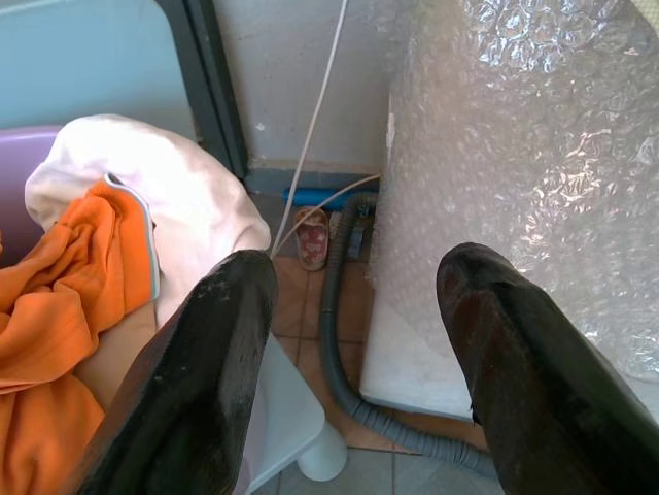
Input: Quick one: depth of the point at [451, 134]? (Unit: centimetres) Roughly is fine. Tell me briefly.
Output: 21 cm, roughly.
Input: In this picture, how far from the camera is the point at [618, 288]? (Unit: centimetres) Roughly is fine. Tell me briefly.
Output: About 23 cm from the camera.
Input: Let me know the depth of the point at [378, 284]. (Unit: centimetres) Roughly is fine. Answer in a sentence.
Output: It's 34 cm away.
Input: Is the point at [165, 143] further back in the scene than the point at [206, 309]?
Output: yes
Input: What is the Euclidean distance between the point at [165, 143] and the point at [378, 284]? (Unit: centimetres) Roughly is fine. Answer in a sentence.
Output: The distance is about 19 cm.
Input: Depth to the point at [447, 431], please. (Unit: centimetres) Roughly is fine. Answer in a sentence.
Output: The camera is 72 cm from the point at [447, 431].
